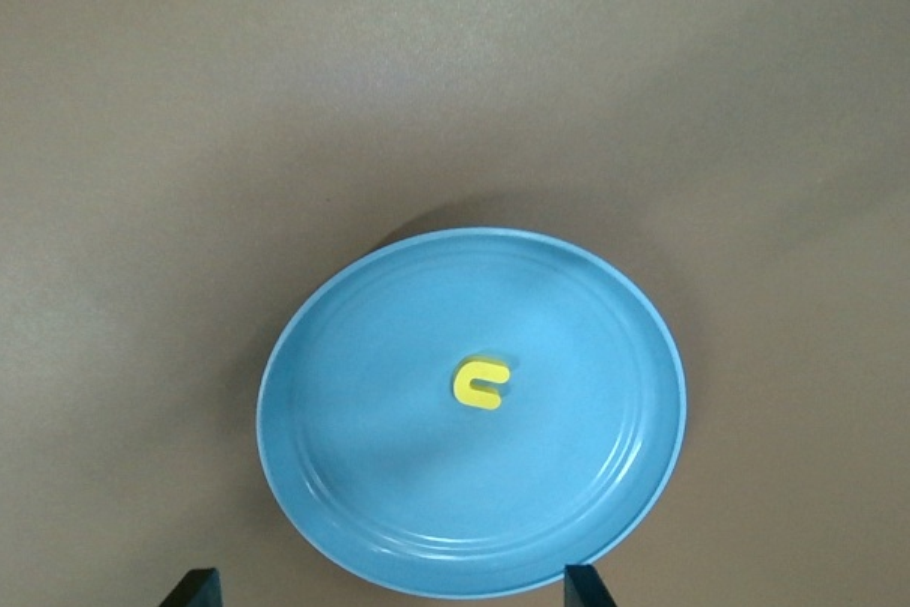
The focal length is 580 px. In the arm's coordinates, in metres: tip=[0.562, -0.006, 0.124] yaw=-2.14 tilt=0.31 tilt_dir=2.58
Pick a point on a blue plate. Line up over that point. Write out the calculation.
Blue plate: at (431, 492)
Going straight down, the gripper lands at: (406, 380)
Gap right in the picture ≈ 0.012 m
Gap up in the picture ≈ -0.065 m
Picture right, in the arm's axes = (cos(yaw), sin(yaw)) = (cos(-2.14), sin(-2.14)) = (-0.539, -0.842)
Picture up, in the arm's axes = (-sin(yaw), cos(yaw)) = (0.842, -0.539)
Move = gap right · picture right + gap up · picture up = 0.012 · (-0.539, -0.842) + (-0.065) · (0.842, -0.539) = (-0.061, 0.025) m
Goal = tip + move = (0.562, -0.006) + (-0.061, 0.025) = (0.501, 0.019) m
Length of the move = √((-0.061)² + 0.025²) = 0.066 m
Lined up already (within 0.02 m)? 0.066 ≥ 0.02, so no
